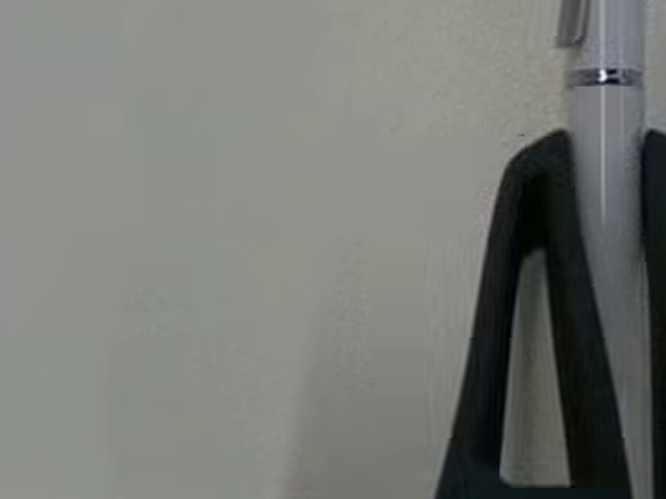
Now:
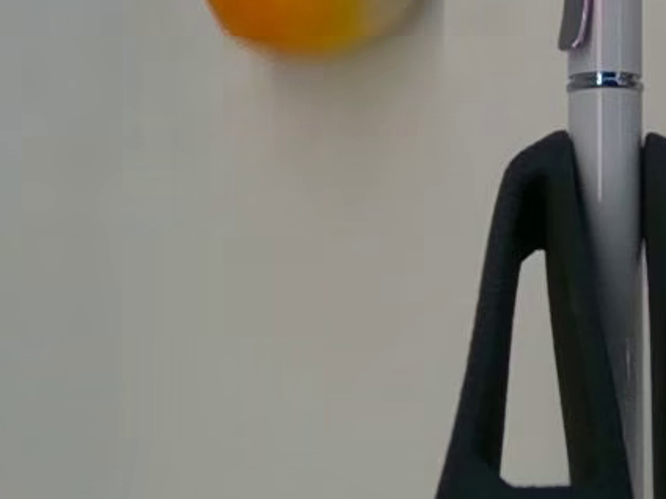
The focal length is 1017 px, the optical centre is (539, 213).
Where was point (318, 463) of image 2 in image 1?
out of view
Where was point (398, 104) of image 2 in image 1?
out of view
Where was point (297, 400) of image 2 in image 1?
out of view
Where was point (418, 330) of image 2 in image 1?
out of view
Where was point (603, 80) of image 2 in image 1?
moved
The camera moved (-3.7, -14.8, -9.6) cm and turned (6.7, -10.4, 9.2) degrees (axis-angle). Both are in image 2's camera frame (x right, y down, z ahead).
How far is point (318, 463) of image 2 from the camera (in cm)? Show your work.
Match in image 1: out of view, so can't triangulate
Depth ≈ 26.3 cm
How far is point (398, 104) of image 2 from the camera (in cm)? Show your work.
Match in image 1: out of view, so can't triangulate
Depth ≈ 27.0 cm
